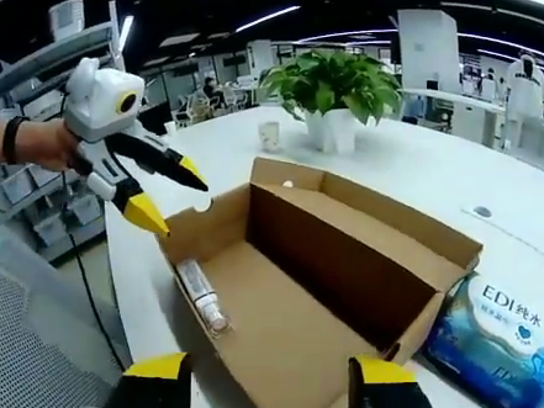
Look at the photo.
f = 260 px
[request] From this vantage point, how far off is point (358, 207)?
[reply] I'd estimate 40.4cm.
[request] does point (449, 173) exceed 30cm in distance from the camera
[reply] yes
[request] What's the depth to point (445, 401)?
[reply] 14.4cm from the camera.
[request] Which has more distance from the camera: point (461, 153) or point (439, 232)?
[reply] Point (461, 153) sits farther back.
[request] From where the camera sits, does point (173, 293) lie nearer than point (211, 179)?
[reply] yes
